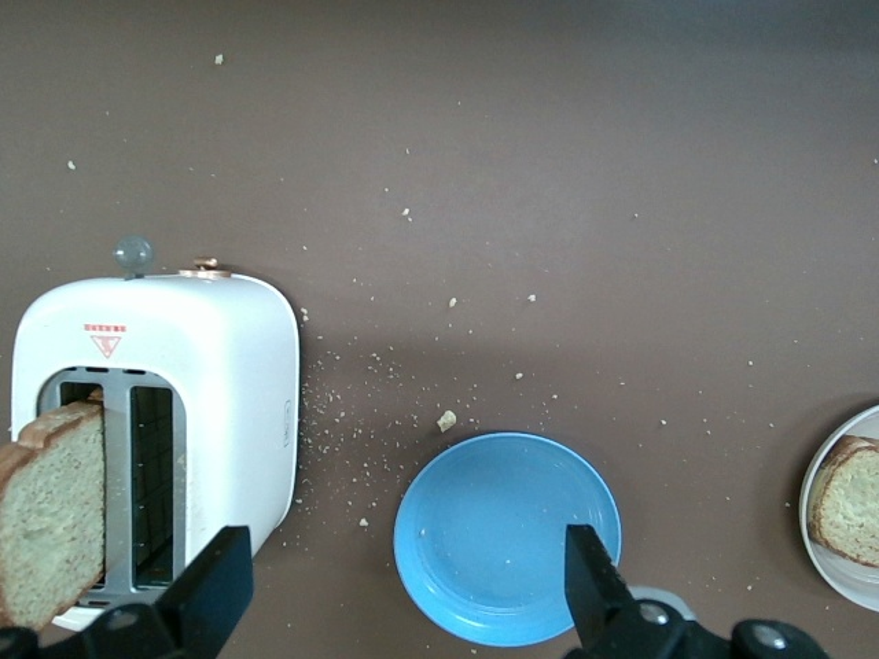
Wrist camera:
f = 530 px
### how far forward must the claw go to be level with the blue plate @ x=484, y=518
30.2 cm

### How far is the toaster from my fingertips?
20.2 cm

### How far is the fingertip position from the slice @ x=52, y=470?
22.3 cm

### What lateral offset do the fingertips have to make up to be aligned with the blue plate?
right by 4.6 cm

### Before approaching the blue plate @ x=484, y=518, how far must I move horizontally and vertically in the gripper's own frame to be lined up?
right by 4.6 cm, then down by 12.9 cm

